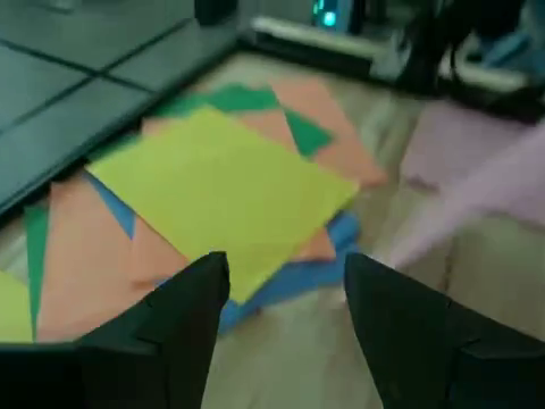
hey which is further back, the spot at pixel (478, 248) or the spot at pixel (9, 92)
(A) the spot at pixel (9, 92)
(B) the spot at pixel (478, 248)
(A) the spot at pixel (9, 92)
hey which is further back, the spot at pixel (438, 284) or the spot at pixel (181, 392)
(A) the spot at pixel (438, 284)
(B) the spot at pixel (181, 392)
(A) the spot at pixel (438, 284)
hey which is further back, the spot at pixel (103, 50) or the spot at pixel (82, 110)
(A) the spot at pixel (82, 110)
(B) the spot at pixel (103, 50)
(B) the spot at pixel (103, 50)
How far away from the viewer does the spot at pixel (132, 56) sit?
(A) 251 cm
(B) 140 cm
(A) 251 cm
